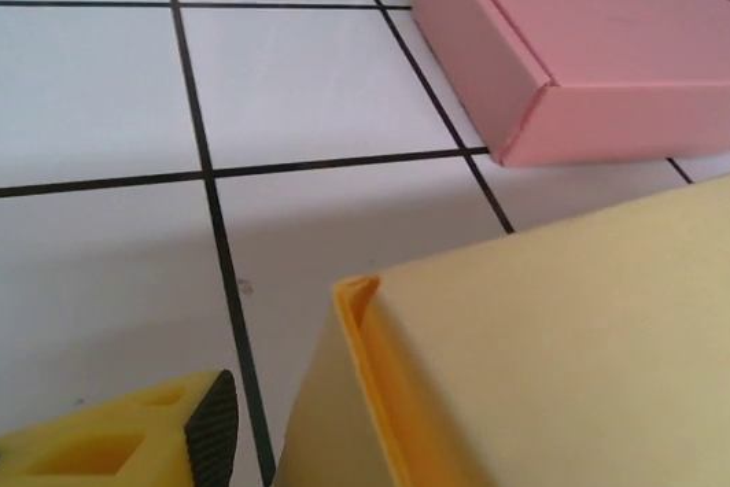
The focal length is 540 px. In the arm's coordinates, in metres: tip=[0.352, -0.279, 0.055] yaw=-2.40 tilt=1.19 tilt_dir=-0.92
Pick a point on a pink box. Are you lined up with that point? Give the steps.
Pink box: at (581, 55)
Going straight down, the gripper lands at: (350, 396)
Error right in the image ≈ 0.088 m
Error up in the image ≈ 0.135 m
Image right, in the arm's axes = (cos(yaw), sin(yaw)) = (cos(-2.40), sin(-2.40)) = (-0.737, -0.675)
Image up, in the arm's axes = (-sin(yaw), cos(yaw)) = (0.675, -0.737)
Move = error right × image right + error up × image up = 0.088 × (-0.737, -0.675) + 0.135 × (0.675, -0.737) = (0.026, -0.159) m
New position = tip + move = (0.352, -0.279) + (0.026, -0.159) = (0.378, -0.438) m
Distance to move = √(0.026² + (-0.159)²) = 0.161 m
Lined up (within 0.02 m)? 0.161 ≥ 0.02, so no
